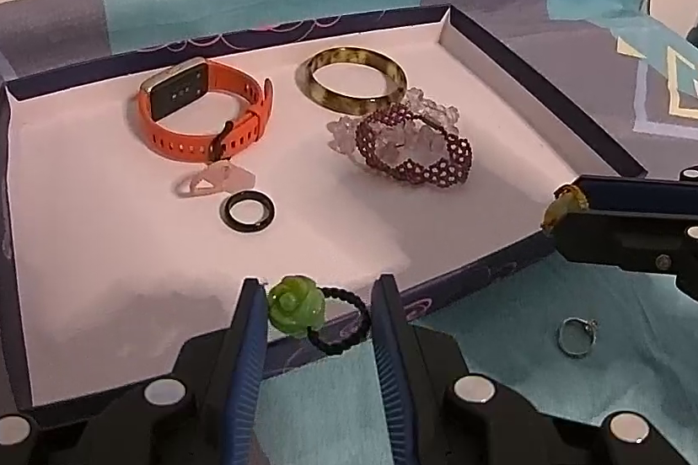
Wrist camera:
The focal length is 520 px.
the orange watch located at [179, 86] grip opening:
6.8 centimeters.
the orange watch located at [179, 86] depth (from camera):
27.1 centimeters.
